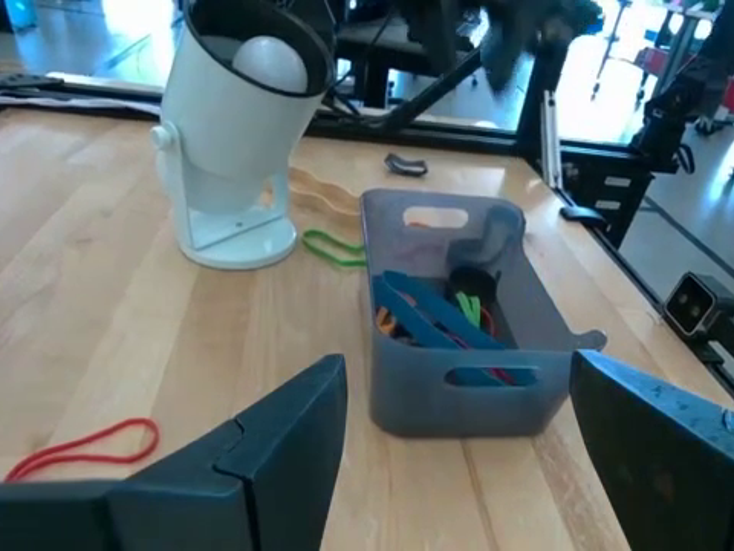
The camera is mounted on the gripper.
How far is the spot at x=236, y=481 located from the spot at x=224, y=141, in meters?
0.349
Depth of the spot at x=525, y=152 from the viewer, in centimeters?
78.6
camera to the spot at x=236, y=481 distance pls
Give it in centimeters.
5.8
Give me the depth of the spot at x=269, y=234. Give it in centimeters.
47.7
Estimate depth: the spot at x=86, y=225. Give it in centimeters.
47.7
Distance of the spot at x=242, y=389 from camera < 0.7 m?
yes
